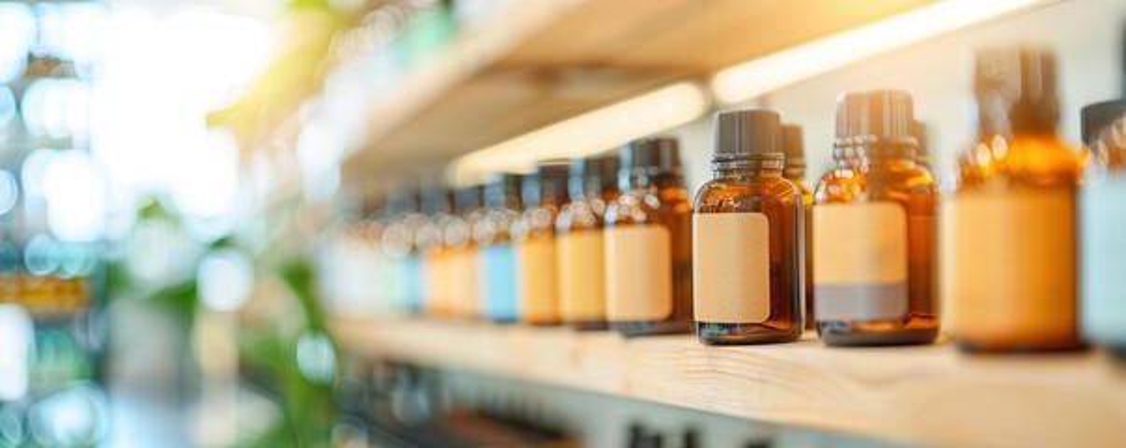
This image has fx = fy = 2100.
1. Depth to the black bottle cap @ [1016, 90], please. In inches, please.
23.4 in
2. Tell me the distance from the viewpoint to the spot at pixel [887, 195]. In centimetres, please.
67.7 cm
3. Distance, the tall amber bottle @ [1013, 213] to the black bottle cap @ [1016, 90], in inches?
1.5 in
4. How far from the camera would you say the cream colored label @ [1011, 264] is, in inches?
22.8 in
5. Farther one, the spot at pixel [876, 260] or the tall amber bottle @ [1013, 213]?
The spot at pixel [876, 260]
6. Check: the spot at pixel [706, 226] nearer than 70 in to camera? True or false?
True
